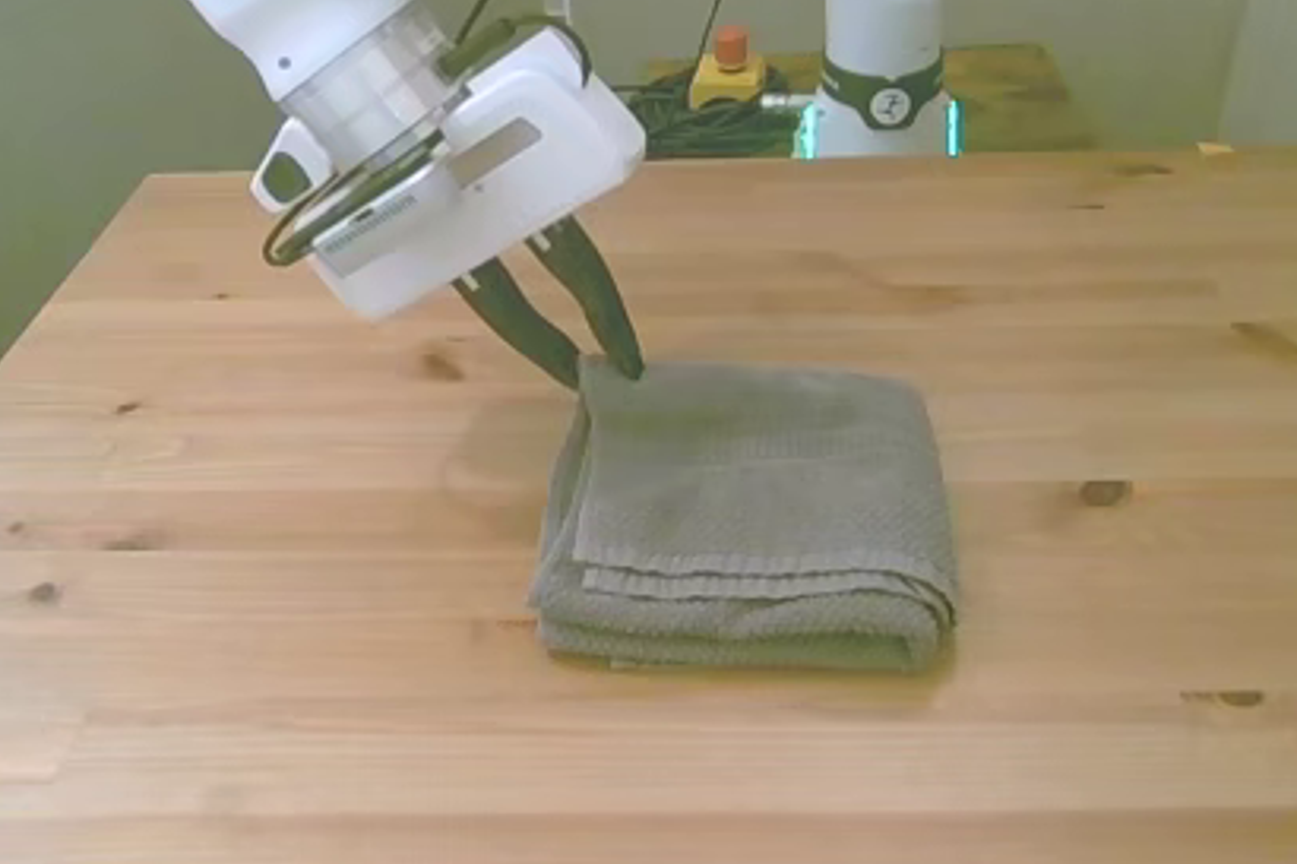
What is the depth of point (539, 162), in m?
0.604
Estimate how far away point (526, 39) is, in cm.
58.7
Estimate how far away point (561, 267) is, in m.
0.644
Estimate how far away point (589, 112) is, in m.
0.589
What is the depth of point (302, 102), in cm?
59.0
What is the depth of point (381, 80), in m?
0.585
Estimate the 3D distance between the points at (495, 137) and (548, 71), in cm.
4.7
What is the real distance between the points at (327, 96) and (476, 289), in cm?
13.5
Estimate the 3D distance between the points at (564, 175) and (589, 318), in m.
0.089
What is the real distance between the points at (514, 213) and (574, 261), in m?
0.040
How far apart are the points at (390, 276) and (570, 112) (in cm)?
15.5
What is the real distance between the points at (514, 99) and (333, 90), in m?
0.083
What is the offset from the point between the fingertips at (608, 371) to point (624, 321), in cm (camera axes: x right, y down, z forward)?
1.0, -2.9, -1.9
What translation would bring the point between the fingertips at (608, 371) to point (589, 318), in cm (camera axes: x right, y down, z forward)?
-0.8, -3.1, -3.2
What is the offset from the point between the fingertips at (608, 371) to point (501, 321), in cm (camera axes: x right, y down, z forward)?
-5.7, -2.9, -1.5
